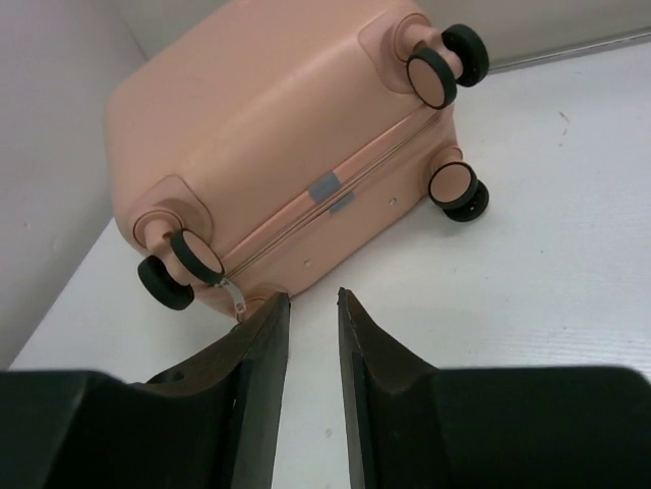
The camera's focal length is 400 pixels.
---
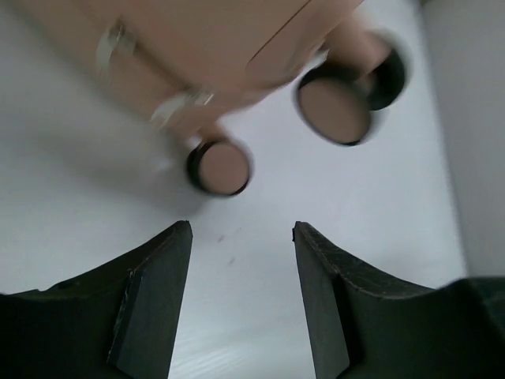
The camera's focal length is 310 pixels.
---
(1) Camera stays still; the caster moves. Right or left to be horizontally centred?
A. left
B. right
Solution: A. left
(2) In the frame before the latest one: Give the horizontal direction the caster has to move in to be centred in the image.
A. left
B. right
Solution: B. right
